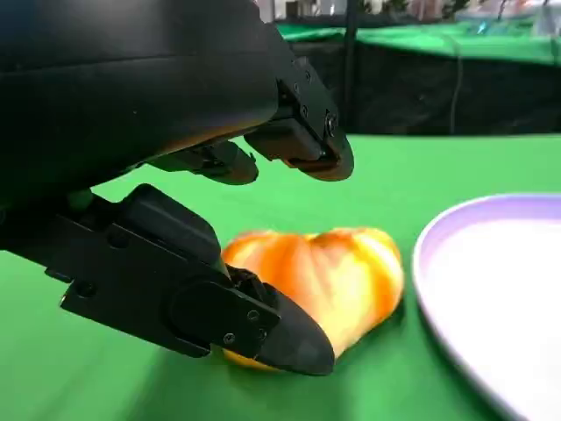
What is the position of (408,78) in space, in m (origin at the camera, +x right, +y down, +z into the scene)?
(0.264, -0.288, 0.739)

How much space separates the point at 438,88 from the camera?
738 millimetres

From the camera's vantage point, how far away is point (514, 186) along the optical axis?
309mm

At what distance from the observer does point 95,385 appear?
0.151 meters

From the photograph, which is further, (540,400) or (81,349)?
(81,349)

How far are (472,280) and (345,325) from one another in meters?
0.099

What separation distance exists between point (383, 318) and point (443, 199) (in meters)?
0.171

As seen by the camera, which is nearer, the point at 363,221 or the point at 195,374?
the point at 195,374

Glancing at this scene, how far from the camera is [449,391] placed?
142 millimetres

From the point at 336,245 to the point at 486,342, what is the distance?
8.4 centimetres

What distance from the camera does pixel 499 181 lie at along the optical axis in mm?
318

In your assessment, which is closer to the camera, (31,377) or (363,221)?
(31,377)

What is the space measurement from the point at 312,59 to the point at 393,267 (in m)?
0.690

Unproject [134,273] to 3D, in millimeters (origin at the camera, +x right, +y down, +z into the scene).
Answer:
(-34, 14, 78)

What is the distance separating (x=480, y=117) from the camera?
0.754 m

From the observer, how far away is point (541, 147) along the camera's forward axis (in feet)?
1.297

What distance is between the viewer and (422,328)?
0.564 feet

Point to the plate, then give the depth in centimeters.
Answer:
(500,281), 19.3 centimeters
